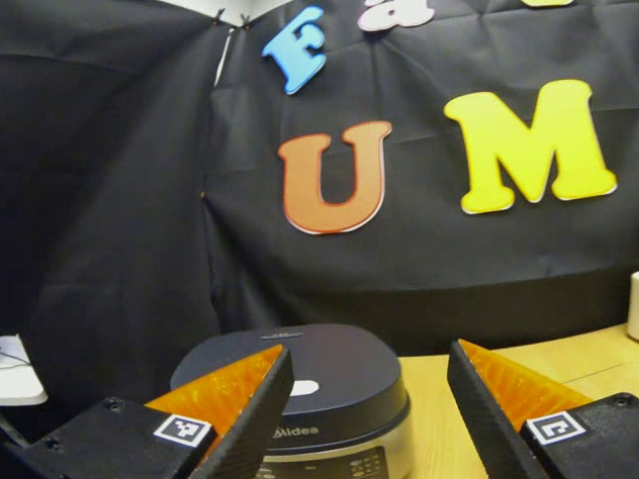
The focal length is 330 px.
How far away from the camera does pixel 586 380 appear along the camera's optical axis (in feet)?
1.12

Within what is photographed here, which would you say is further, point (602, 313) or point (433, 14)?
point (433, 14)

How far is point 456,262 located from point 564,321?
28.8 centimetres

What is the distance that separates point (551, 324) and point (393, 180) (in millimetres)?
501

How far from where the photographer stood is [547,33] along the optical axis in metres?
0.44

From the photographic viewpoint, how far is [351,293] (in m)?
0.71

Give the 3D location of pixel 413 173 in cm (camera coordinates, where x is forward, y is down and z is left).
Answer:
(65.8, -16.1, -19.9)

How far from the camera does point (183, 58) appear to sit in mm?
893

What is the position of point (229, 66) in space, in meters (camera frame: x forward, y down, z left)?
(0.991, -0.695, 0.359)

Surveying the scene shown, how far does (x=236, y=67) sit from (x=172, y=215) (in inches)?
24.68

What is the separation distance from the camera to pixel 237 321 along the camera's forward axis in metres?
0.94

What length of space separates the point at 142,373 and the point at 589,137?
1.28 m

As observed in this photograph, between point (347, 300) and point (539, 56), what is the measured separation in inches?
30.10

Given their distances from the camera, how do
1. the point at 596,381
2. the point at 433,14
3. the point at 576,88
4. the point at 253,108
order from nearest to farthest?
the point at 596,381 < the point at 576,88 < the point at 433,14 < the point at 253,108

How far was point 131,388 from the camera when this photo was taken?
73.0 centimetres

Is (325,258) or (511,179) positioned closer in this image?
(511,179)

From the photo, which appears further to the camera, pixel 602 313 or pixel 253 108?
pixel 253 108

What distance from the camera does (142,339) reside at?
786 mm

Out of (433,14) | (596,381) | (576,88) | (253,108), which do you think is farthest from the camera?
(253,108)

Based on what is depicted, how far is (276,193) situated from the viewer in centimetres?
84.9

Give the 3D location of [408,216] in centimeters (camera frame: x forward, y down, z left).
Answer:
(65.7, -5.3, -18.7)

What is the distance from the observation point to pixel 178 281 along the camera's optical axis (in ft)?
2.88

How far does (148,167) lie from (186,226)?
0.766 feet
